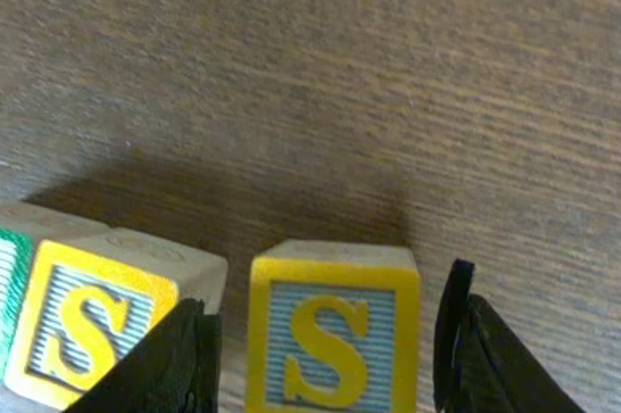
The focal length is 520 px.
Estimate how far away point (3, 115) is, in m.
0.140
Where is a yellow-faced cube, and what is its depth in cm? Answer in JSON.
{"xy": [331, 288], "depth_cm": 9.0}
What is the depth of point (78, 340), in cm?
9.8
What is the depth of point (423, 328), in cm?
11.8
